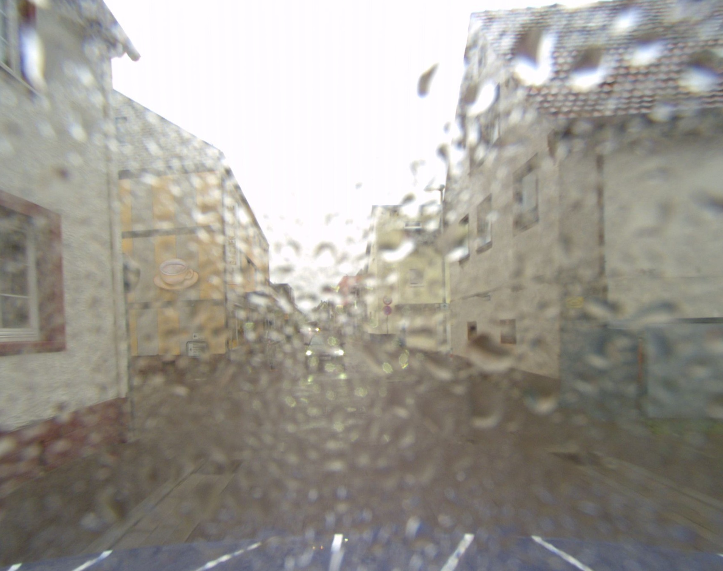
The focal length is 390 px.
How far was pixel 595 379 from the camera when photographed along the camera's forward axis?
6199 mm

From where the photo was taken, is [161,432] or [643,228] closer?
[161,432]

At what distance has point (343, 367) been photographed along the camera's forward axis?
664 inches

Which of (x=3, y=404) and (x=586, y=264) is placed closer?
(x=3, y=404)

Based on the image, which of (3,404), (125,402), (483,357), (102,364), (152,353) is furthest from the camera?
(152,353)

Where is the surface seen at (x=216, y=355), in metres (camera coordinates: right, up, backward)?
(-6.62, -3.17, -16.88)

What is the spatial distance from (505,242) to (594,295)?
2.80 metres

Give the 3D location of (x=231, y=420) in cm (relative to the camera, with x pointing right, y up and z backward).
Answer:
(-269, -277, -750)

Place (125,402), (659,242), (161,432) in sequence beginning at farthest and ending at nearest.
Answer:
(659,242) > (161,432) > (125,402)

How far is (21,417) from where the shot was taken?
142 inches

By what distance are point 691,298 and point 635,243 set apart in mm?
1345

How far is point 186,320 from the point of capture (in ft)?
56.3

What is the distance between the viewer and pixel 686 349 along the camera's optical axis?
5.83m

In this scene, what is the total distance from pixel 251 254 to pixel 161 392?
47.5 ft

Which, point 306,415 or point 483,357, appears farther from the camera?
point 483,357

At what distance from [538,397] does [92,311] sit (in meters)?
8.00

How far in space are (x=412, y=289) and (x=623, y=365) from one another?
2363cm

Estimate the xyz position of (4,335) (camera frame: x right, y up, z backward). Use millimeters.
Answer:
(-4104, -569, -4167)

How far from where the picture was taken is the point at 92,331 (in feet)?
16.2

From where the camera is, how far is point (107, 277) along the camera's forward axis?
5.36 m

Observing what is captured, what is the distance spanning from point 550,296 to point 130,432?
7622 mm

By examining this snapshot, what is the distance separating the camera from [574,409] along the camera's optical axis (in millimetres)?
6587

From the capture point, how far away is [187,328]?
16.9 meters
